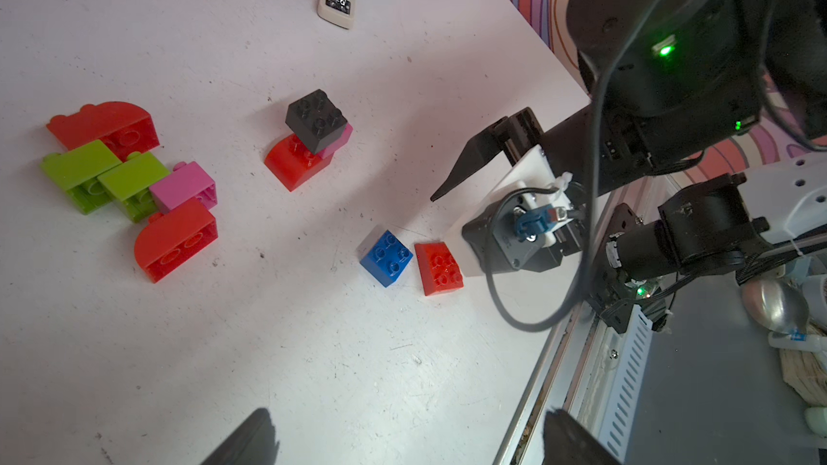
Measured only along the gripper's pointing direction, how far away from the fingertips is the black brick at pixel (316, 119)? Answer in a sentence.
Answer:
The approach-axis offset between the TCP and the black brick at pixel (316, 119) is 18.9 centimeters.
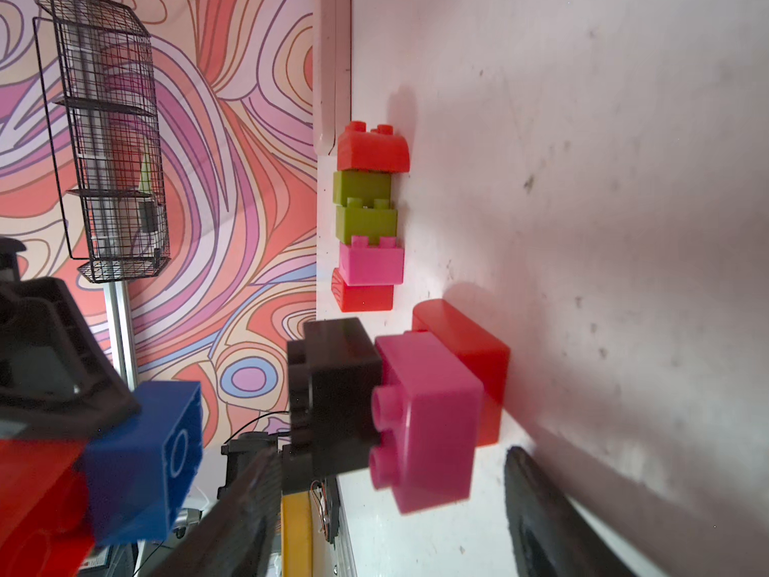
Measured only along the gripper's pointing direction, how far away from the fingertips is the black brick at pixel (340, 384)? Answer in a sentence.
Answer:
The approach-axis offset between the TCP and the black brick at pixel (340, 384) is 1.0 centimeters.
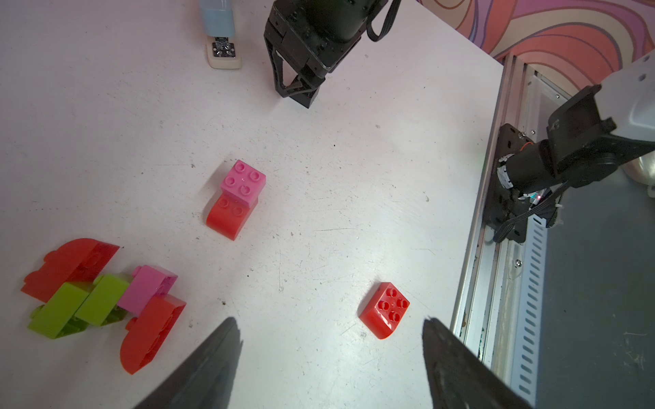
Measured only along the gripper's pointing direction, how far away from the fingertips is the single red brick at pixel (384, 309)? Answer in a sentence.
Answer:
The approach-axis offset between the TCP and the single red brick at pixel (384, 309) is 10.5 centimeters.
